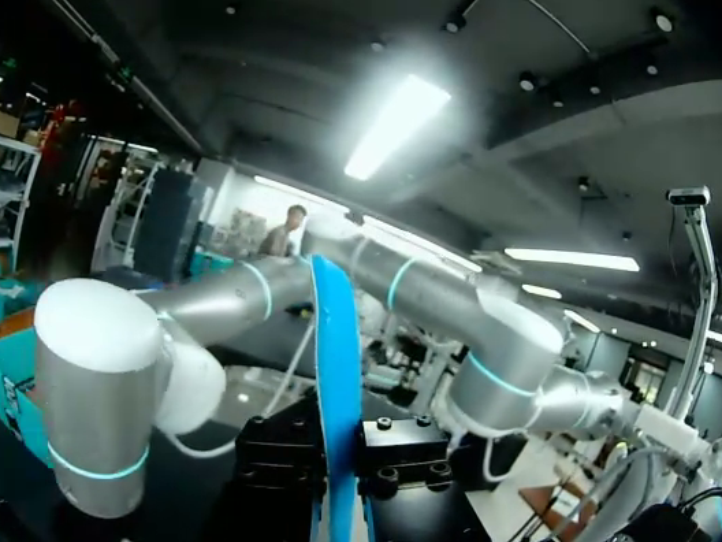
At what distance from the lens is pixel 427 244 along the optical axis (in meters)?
5.203

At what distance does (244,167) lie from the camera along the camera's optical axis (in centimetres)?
478.5

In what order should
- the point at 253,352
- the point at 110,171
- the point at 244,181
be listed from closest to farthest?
the point at 253,352 → the point at 110,171 → the point at 244,181

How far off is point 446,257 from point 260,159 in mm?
3835

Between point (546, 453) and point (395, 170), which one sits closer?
point (546, 453)

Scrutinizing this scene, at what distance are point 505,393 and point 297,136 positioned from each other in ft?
14.365

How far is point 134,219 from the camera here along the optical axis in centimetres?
325.8

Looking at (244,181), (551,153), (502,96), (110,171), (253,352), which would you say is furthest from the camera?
(244,181)

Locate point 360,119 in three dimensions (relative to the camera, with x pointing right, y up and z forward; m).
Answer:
(0.018, 1.792, 3.101)

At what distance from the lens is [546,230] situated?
146.38 inches

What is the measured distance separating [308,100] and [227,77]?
44.24 inches

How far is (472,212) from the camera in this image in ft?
14.570

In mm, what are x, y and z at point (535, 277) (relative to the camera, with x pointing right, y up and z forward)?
(3622, -71, 5229)

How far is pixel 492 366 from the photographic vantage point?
0.349 meters

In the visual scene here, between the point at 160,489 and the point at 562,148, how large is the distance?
3.427 m

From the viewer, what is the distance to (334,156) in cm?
429.0

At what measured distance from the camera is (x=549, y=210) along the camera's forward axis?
316.8 centimetres

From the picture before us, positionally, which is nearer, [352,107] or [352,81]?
[352,81]

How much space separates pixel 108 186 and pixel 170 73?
1900 mm

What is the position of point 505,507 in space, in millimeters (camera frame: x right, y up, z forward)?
(1194, -1808, 1488)

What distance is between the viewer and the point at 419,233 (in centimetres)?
511.2

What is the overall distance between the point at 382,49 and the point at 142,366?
265.8 centimetres

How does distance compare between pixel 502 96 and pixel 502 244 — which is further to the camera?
pixel 502 244
